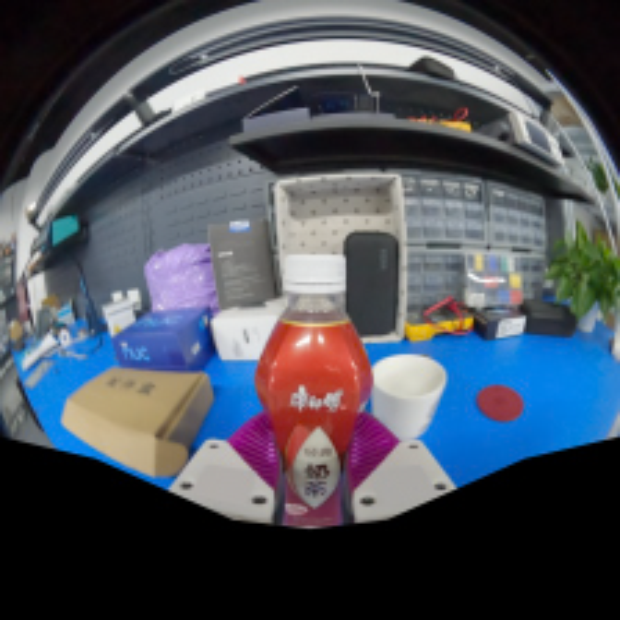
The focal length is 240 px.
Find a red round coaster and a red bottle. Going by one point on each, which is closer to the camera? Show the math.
Red round coaster: pixel (499, 402), depth ≈ 25.5 cm
Red bottle: pixel (314, 380), depth ≈ 9.3 cm
Depths: 9.3 < 25.5
Answer: red bottle
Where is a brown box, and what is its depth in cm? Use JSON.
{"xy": [145, 422], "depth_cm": 20.7}
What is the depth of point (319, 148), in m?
0.48
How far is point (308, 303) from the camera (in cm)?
10.2
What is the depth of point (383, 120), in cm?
32.3
